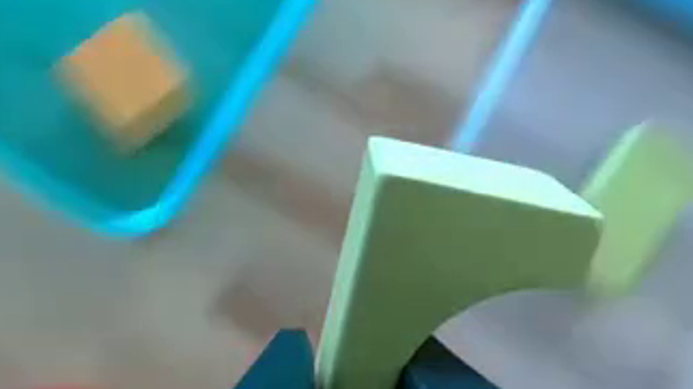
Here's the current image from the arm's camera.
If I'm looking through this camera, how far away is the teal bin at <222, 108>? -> 0.258 m
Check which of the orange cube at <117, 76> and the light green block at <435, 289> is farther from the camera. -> the orange cube
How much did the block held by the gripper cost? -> I can't tell what it cost from the photo.
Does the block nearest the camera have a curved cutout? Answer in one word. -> Yes
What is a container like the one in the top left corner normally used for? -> It is normally used for holding or storing things.
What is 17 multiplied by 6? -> 17 multiplied by 6 is 102.
